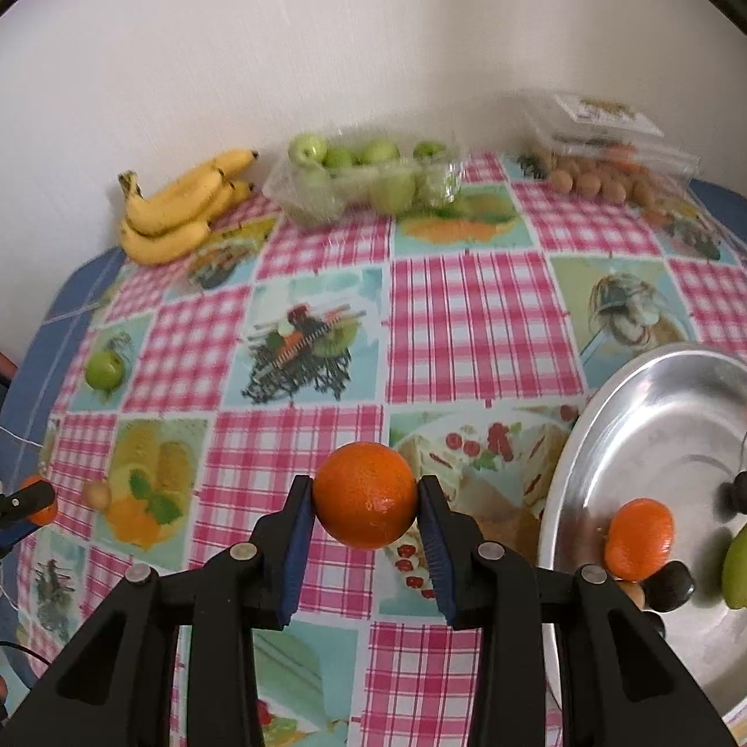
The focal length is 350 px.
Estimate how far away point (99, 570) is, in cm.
20.3
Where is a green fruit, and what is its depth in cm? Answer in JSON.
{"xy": [106, 366], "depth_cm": 27.4}
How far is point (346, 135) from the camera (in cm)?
30.7
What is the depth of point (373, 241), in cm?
27.9
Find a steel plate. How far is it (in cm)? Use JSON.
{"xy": [662, 434], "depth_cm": 15.2}
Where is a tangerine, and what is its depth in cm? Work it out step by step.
Location: (365, 488)
Opposite edges: (365, 442), (365, 549)
Span in pixels = 549 - 442 = 107 px
Actual span ≈ 3.5 cm
Depth = focal length · actual span / span in pixels = 350 · 3.5 / 107 = 11.4 cm
